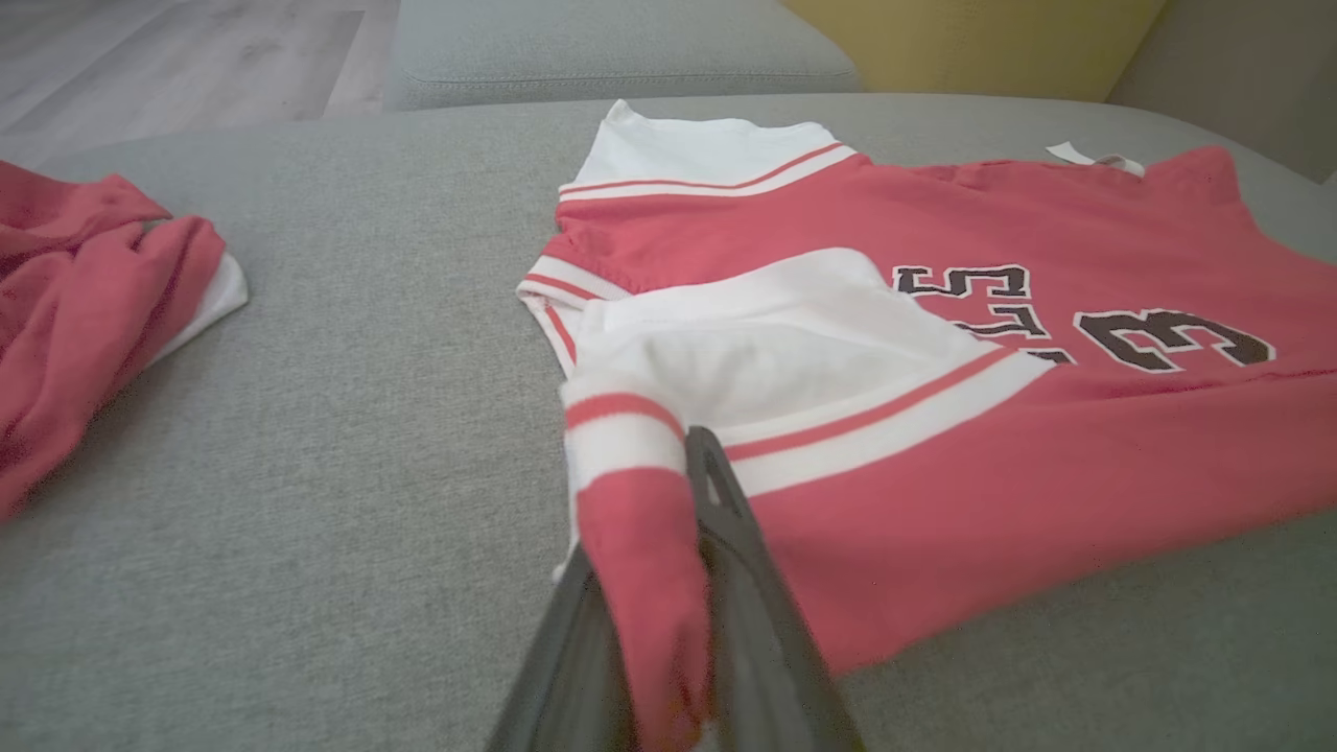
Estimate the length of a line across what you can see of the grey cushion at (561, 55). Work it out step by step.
Actual size ≈ 52.1 cm
Endpoints: (392, 55), (844, 55)
Size in the image = 844 − 392 = 452 px
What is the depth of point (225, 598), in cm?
13.1
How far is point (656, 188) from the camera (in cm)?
24.2
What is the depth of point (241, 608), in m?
0.130
